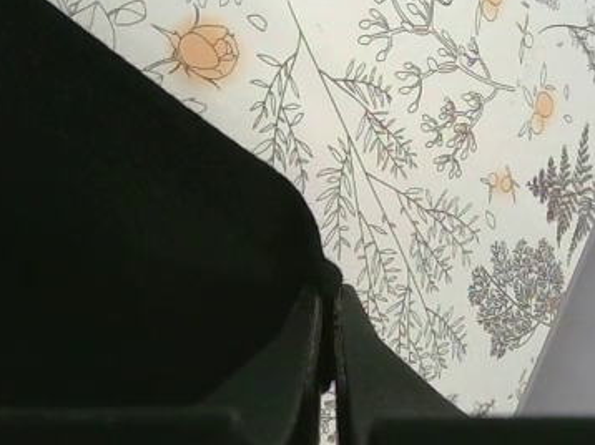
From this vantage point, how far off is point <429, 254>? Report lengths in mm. 254
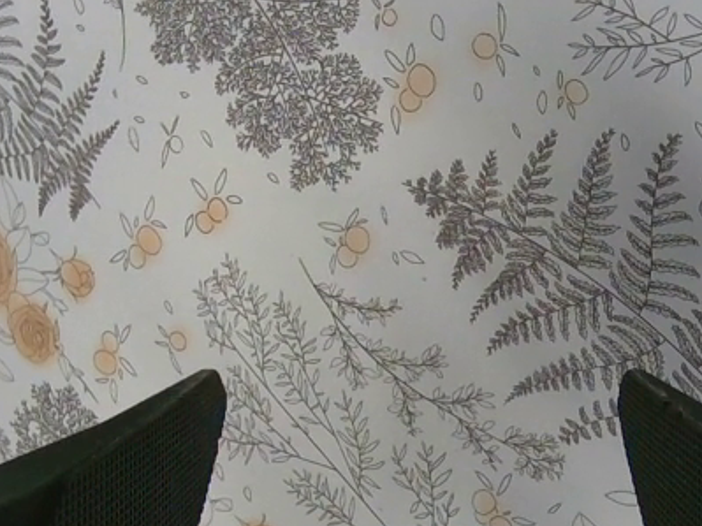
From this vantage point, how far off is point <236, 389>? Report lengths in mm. 284
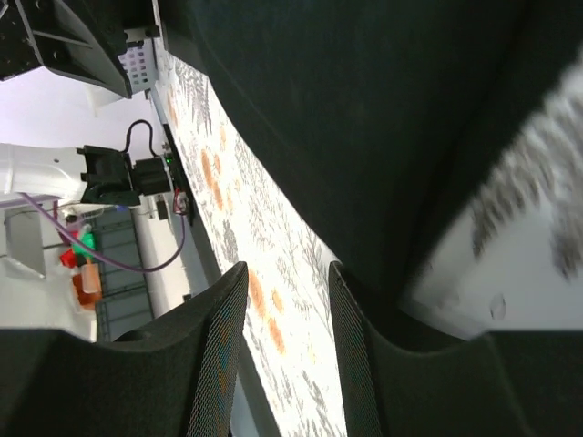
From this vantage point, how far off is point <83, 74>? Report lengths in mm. 232
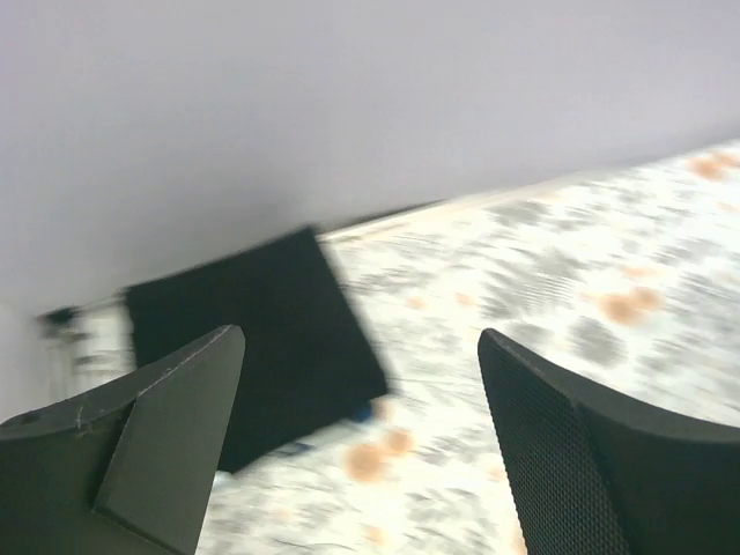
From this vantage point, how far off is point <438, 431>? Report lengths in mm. 476
